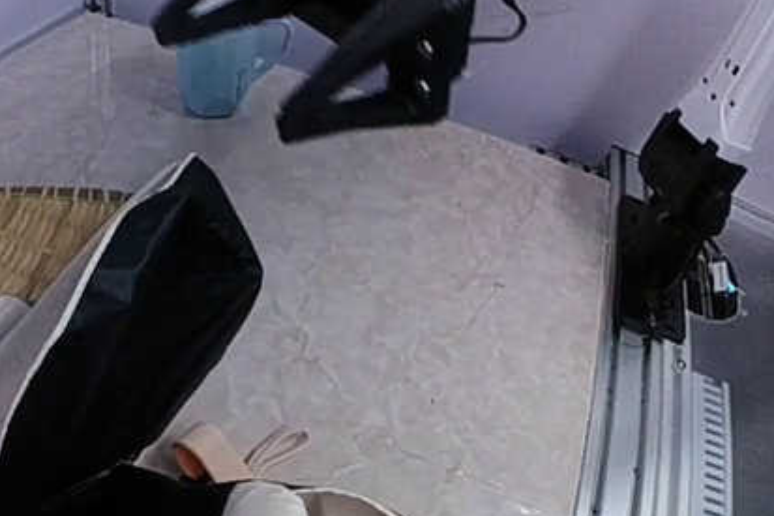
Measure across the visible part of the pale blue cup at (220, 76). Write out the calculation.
Real span ≈ 10.6 cm
Opposite edges: (178, 86), (277, 63)
Span in pixels = √((277 - 178)² + (86 - 63)²) = 102 px
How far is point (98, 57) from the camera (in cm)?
73.9
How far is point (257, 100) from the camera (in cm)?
70.0
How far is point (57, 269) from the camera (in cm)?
47.3
